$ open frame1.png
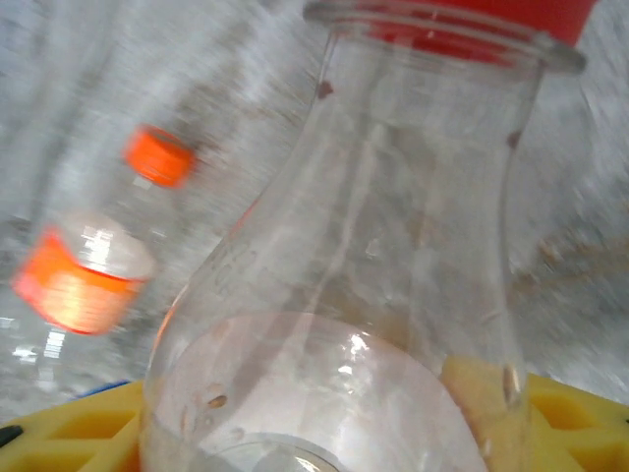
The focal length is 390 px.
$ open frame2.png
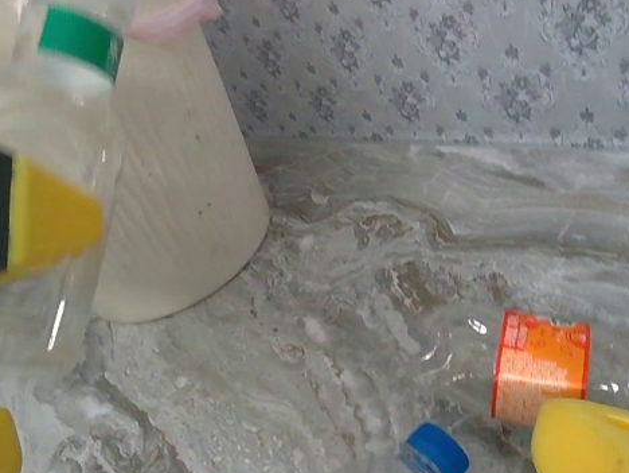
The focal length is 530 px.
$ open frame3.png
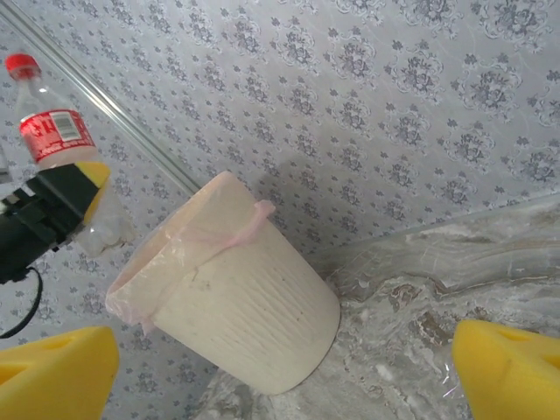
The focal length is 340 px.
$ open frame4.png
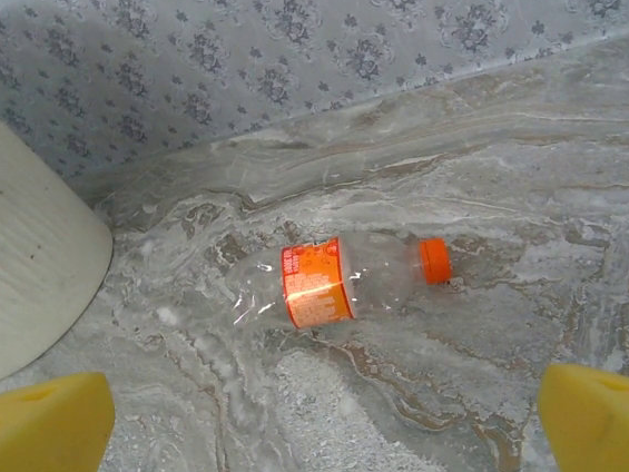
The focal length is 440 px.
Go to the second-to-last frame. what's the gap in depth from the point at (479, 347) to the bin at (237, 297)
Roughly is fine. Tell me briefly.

38 centimetres.

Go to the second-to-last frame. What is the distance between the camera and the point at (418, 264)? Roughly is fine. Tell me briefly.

Estimated at 53 centimetres.

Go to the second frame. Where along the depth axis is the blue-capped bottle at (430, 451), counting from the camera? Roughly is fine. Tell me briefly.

About 26 centimetres from the camera.

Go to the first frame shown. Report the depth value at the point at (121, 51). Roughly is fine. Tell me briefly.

Somewhere near 25 centimetres.

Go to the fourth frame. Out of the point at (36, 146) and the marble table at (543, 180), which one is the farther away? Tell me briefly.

My answer is the point at (36, 146).

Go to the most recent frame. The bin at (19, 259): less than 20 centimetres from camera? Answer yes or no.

no

